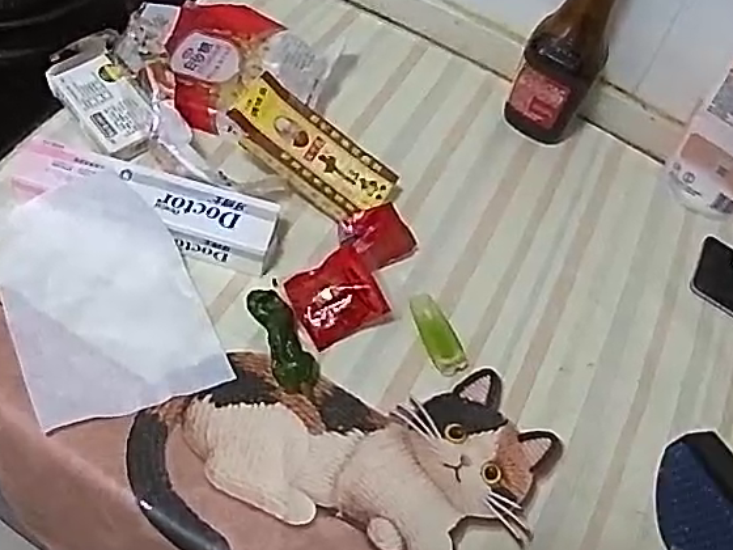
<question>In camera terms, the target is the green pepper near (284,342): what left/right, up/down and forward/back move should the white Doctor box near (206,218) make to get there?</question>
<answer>2.4 in right; 3.5 in down; 1.2 in back</answer>
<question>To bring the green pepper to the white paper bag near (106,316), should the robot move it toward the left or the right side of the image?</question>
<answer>left</answer>
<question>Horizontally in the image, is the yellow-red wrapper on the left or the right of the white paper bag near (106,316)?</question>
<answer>right</answer>
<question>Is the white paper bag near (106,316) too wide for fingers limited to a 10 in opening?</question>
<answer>no</answer>
